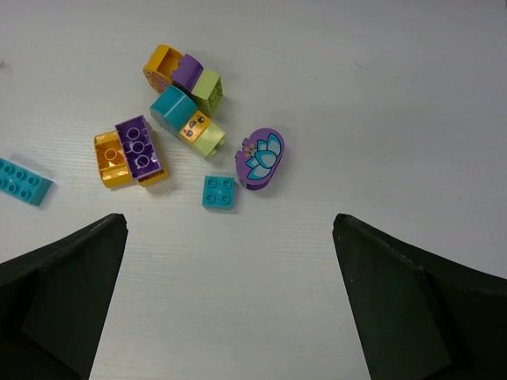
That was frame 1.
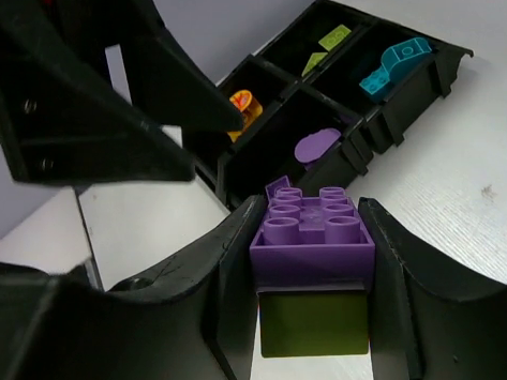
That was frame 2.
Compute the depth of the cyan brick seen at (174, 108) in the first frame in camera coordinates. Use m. ~0.343 metres
